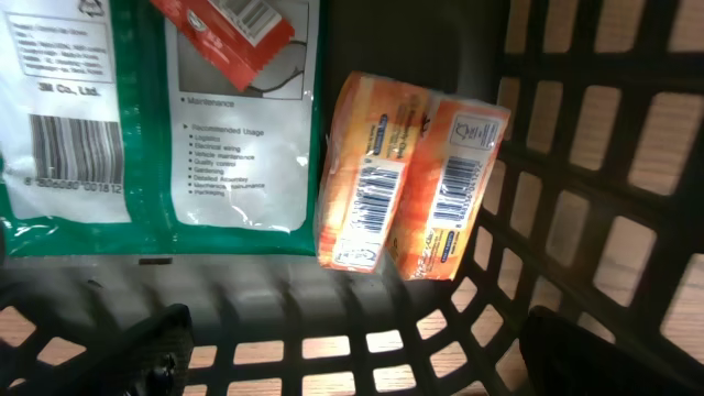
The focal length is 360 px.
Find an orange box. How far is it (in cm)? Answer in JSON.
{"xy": [463, 135], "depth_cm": 13.3}
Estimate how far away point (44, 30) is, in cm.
14.1
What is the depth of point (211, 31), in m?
0.138
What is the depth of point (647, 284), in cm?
10.3
